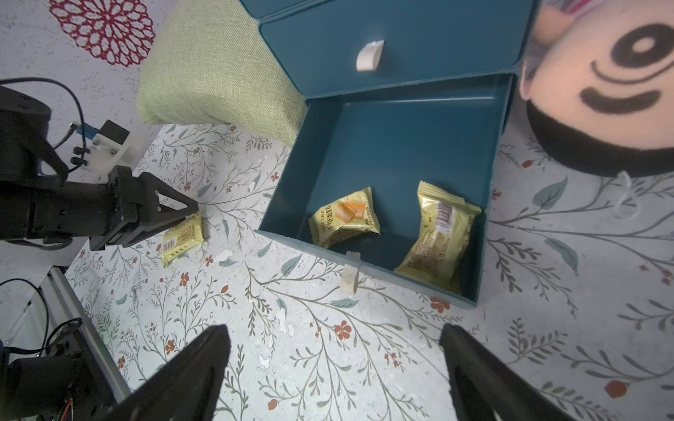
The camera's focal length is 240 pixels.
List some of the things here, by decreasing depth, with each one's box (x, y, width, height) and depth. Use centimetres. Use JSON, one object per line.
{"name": "red crochet doily", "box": [49, 0, 106, 67], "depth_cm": 53.6}
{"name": "green pillow", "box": [137, 0, 169, 145], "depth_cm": 29.6}
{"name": "yellow snack package", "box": [309, 187, 71, 62], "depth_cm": 23.2}
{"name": "yellow snack package", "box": [394, 181, 88, 113], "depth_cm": 18.4}
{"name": "blue storage box", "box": [242, 0, 296, 308], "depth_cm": 16.2}

